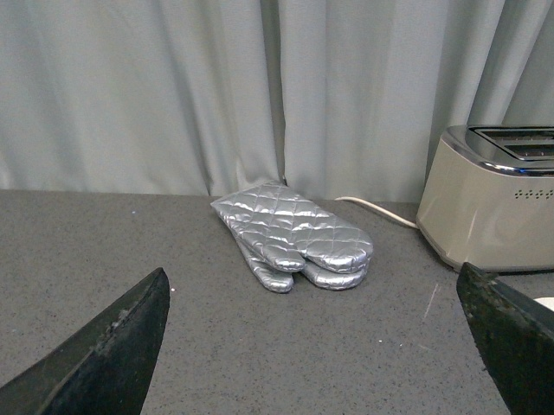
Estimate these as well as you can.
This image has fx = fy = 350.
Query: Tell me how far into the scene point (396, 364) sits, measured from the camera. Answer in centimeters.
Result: roughly 38.2 cm
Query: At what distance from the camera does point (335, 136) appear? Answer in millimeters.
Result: roughly 624 mm
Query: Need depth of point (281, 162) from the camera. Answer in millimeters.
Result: roughly 661 mm
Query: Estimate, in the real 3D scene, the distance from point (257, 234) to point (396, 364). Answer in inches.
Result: roughly 10.0 in
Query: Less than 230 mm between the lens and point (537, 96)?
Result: no
